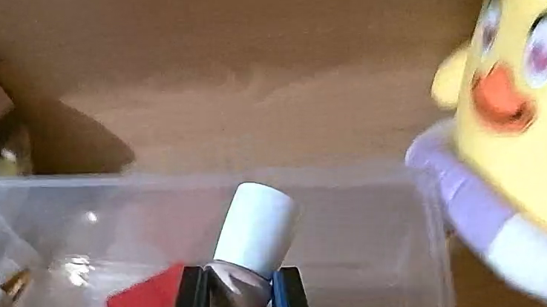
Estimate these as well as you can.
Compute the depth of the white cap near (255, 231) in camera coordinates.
12.4cm.
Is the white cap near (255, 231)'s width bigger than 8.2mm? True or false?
True.
